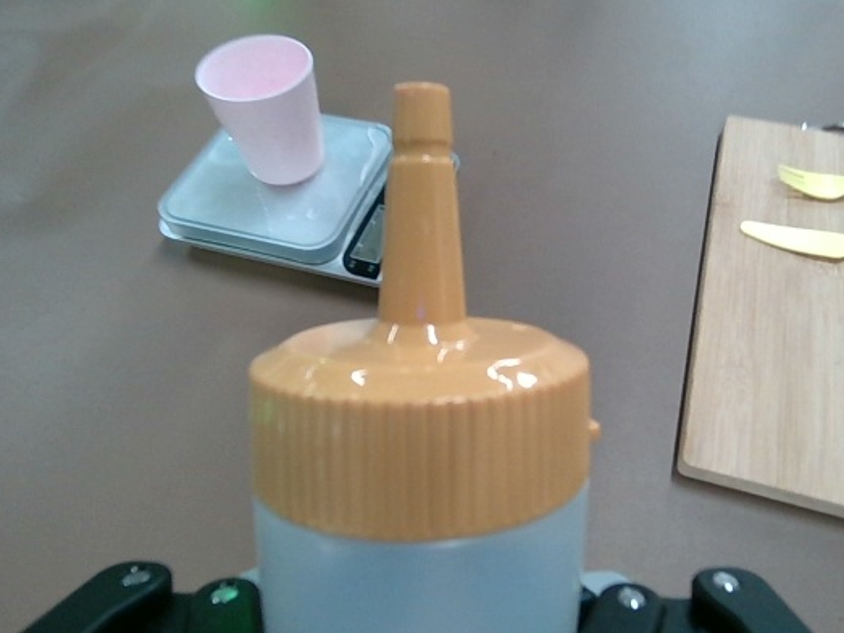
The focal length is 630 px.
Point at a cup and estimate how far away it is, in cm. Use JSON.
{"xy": [268, 138], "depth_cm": 42.3}
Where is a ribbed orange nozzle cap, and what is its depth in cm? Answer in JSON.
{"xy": [426, 420], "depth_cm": 7.7}
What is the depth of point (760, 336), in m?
0.402
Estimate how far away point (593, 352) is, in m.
0.419
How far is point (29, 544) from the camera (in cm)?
35.3
